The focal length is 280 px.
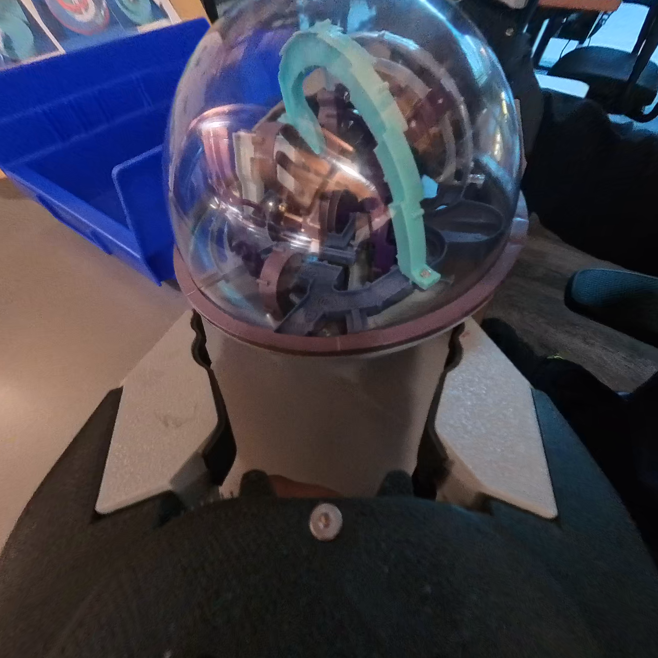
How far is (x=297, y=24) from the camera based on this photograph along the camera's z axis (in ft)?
0.263

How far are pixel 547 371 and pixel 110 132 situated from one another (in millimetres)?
554

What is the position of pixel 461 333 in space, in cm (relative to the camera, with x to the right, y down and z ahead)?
(5.1, 0.2, 10.6)

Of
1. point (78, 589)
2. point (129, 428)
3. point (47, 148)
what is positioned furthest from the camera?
point (47, 148)

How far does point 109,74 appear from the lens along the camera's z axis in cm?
26.4

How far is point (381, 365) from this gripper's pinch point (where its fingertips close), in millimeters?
65

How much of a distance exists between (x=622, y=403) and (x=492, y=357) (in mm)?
322

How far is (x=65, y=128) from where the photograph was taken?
0.255 m

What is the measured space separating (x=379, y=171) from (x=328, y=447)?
14.1 centimetres

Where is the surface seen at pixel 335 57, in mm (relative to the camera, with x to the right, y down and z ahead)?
(2, -72, 73)

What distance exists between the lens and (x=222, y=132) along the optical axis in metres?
0.088

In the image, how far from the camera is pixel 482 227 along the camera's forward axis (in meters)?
0.090

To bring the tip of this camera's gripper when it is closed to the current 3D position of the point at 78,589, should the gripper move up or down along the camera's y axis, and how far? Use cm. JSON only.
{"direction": "down", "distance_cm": 5.7}

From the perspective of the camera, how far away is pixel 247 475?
2.37 inches

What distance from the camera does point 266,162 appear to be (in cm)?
8.4

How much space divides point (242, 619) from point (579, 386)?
41.7cm

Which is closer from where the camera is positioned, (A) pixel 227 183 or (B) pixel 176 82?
(A) pixel 227 183

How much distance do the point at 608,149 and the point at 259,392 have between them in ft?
1.195

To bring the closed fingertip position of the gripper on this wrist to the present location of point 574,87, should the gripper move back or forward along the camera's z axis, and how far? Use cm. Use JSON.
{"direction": "forward", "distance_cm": 36.0}

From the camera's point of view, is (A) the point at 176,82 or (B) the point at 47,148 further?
(A) the point at 176,82

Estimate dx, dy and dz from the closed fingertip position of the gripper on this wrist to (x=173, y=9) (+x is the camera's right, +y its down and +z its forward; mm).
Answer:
(-184, -363, 174)

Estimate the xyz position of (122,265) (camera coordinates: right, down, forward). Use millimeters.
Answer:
(-182, -56, 243)

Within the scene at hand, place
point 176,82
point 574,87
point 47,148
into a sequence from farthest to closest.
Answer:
point 574,87, point 176,82, point 47,148

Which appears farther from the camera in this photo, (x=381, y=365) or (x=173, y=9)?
(x=173, y=9)

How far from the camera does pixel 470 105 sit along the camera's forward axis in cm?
8.3

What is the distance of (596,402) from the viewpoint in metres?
0.306

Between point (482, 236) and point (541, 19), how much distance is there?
5.958 feet
